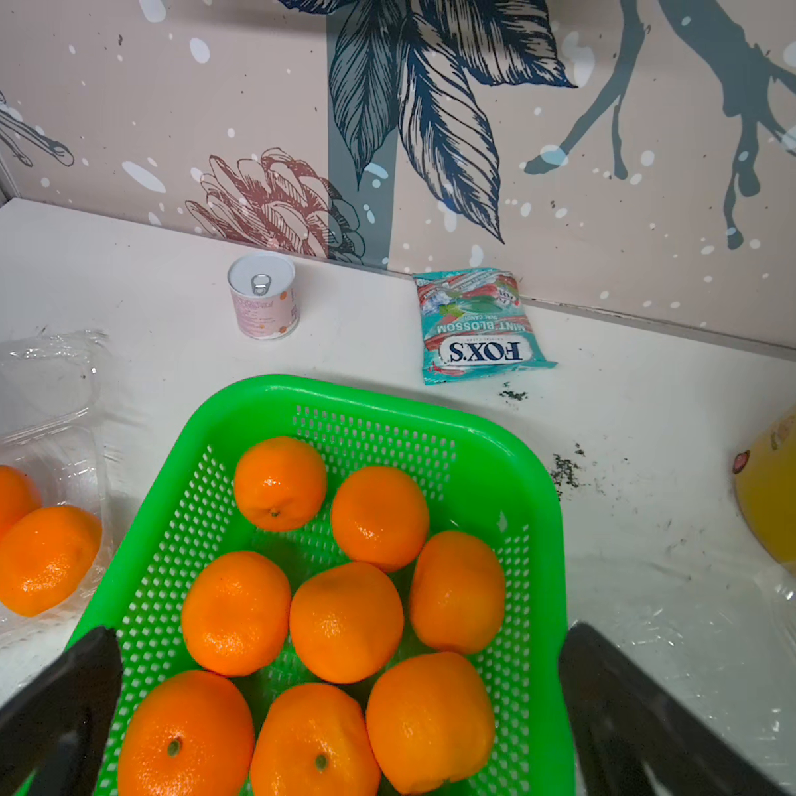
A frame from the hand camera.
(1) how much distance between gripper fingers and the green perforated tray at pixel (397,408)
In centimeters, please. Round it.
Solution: 25
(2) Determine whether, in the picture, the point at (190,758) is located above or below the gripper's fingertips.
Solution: below
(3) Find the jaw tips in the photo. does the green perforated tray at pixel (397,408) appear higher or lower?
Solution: higher
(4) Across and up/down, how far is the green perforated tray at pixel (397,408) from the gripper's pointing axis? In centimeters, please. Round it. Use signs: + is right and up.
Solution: (4, -7)
